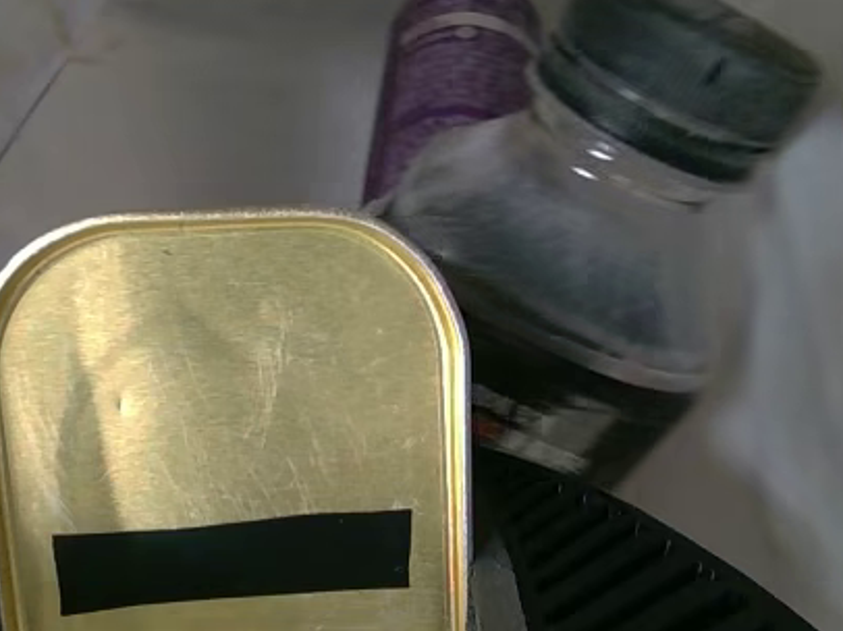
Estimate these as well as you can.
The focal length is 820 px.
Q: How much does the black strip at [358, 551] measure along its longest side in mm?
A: Maybe 40 mm.
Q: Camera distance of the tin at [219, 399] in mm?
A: 92 mm from the camera.
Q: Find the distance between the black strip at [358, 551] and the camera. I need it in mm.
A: About 95 mm from the camera.
